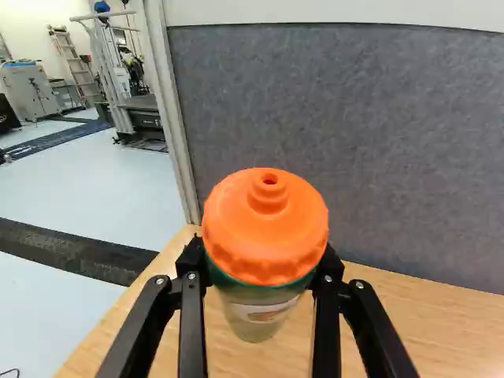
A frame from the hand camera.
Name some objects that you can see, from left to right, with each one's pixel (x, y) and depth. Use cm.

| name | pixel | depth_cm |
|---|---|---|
| metal ladder | [87, 87] | 516.7 |
| gray fabric partition | [398, 129] | 31.8 |

